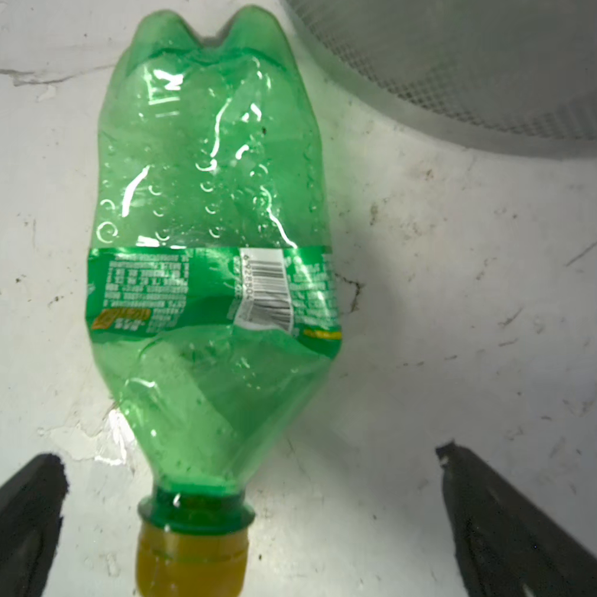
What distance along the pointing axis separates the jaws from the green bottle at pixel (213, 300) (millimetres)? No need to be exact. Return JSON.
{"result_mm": 41}
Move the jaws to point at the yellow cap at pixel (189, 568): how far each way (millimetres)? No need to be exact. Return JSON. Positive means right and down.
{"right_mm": -13, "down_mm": 21}
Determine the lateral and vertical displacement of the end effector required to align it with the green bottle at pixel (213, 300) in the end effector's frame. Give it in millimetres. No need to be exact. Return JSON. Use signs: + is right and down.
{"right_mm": -9, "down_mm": -17}
